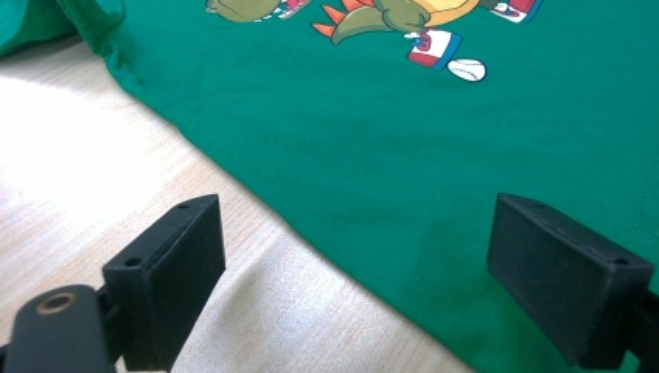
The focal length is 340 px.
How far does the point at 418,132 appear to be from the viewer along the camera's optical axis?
168 millimetres

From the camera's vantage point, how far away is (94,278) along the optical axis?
0.139 m

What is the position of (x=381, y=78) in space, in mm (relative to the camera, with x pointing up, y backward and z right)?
(61, -190, 30)

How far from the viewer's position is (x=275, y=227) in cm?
15.0

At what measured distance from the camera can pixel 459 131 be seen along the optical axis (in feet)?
0.558

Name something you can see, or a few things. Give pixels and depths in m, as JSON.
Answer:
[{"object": "green cloth", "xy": [434, 156], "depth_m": 0.163}]

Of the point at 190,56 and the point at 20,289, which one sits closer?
the point at 20,289

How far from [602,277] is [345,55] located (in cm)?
17.3

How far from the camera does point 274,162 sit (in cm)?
16.4

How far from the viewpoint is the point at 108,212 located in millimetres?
155

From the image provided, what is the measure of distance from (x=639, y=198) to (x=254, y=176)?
0.173m

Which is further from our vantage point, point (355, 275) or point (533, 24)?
point (533, 24)

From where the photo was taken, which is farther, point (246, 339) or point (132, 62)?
point (132, 62)

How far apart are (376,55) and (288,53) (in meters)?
0.053

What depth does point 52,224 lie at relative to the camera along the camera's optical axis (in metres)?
0.152

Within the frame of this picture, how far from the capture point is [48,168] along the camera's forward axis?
0.553 feet

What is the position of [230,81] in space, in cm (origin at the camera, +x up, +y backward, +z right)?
(6.1, -19.5, -5.7)

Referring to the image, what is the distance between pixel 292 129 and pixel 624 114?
0.171 metres
